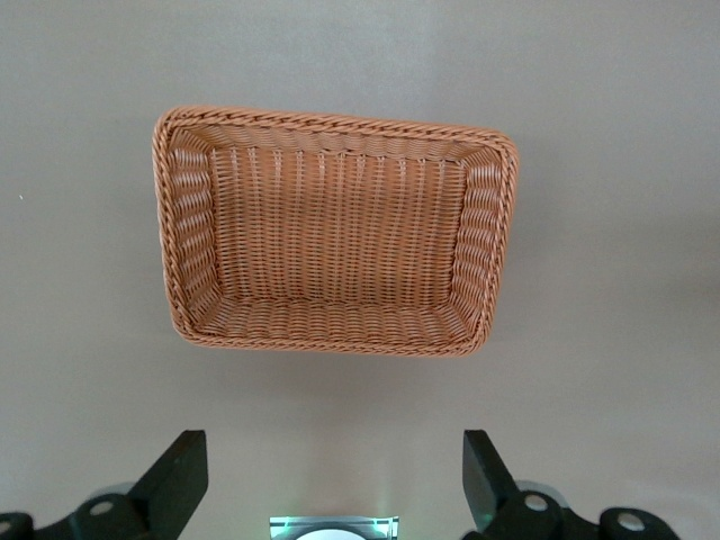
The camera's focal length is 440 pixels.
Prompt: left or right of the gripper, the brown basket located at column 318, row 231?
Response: Left.

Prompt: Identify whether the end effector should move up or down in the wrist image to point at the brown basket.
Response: Up.

